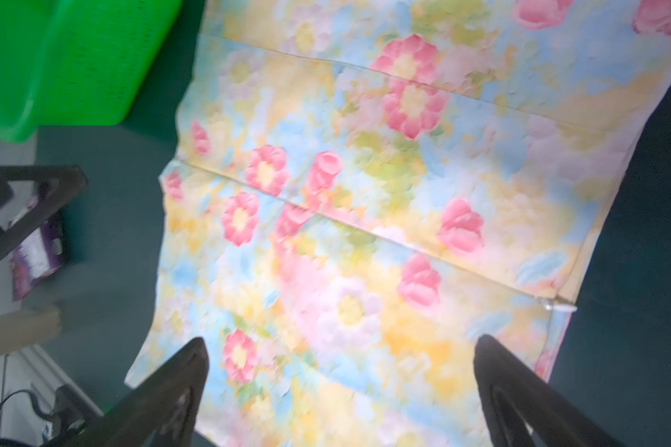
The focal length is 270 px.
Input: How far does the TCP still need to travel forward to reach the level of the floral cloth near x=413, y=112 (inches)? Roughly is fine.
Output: 6 inches
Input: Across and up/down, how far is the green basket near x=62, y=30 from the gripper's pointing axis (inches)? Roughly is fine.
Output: left: 9 inches, up: 4 inches
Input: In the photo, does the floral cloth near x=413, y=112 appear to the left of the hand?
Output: no
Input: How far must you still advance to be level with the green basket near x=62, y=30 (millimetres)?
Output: 209 millimetres
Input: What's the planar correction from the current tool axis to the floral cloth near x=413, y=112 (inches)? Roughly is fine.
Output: right: 2 inches, up: 2 inches
